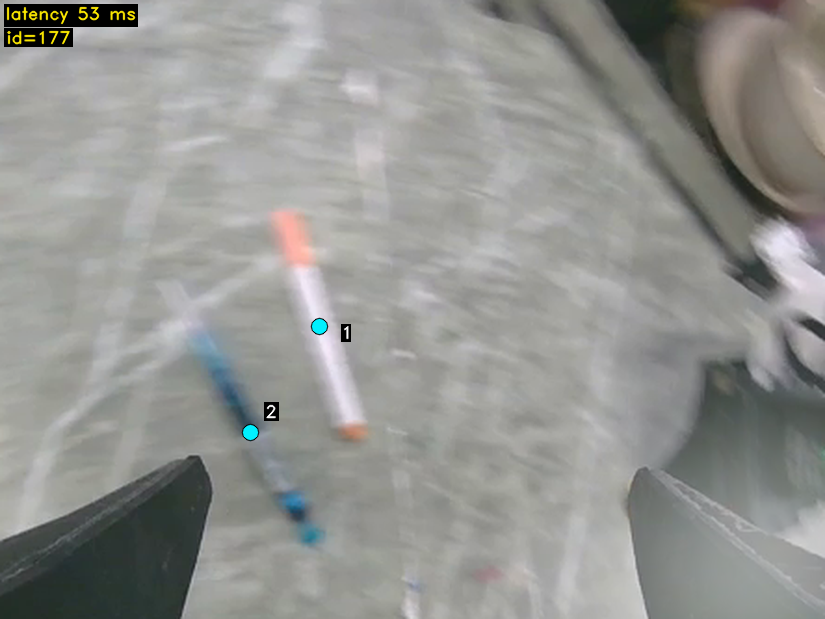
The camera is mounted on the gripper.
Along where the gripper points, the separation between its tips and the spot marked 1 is 7.2 inches.
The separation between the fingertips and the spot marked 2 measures 8.6 inches.
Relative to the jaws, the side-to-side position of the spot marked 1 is 2.5 inches left.
